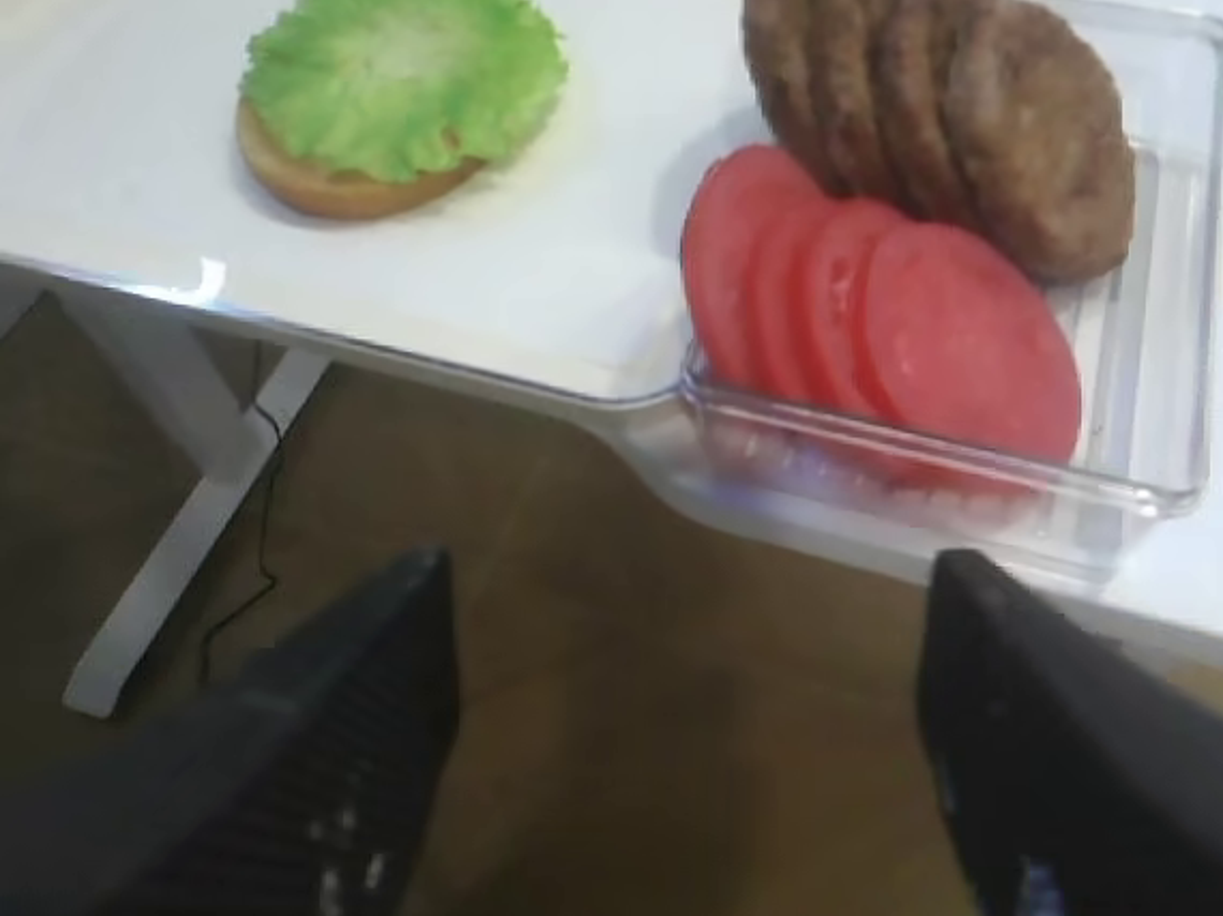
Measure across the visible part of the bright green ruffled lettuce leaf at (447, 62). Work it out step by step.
Real size: about 11.9 cm
Edges: (240, 98), (561, 43)
Size in pixels = sqrt((561 - 240)^2 + (98 - 43)^2) = 326 px
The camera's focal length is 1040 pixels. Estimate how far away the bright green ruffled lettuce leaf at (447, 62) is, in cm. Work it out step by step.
Depth = focal length * real size / size in pixels = 1040 * 11.9 / 326 = 38.0 cm
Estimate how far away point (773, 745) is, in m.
1.133
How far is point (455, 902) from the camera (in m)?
1.052
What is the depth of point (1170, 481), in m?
0.304
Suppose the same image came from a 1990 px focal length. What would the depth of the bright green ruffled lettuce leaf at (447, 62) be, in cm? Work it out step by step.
Depth = focal length * real size / size in pixels = 1990 * 11.9 / 326 = 72.6 cm
